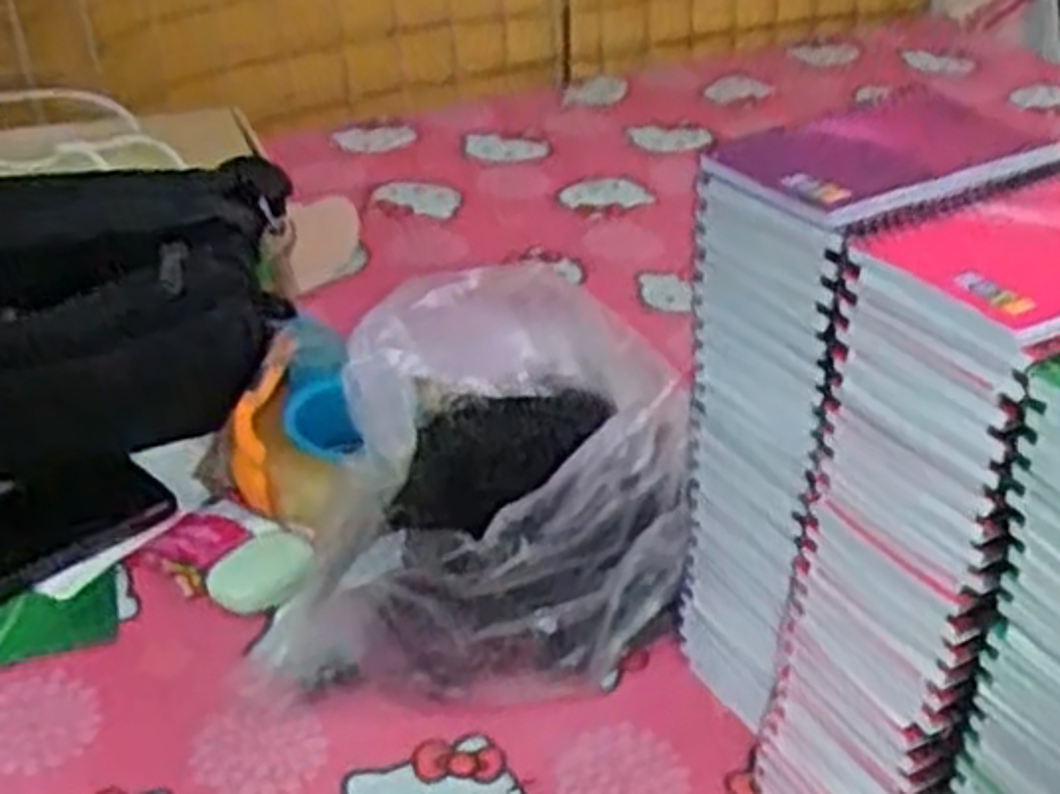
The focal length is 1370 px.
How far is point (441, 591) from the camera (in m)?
0.666
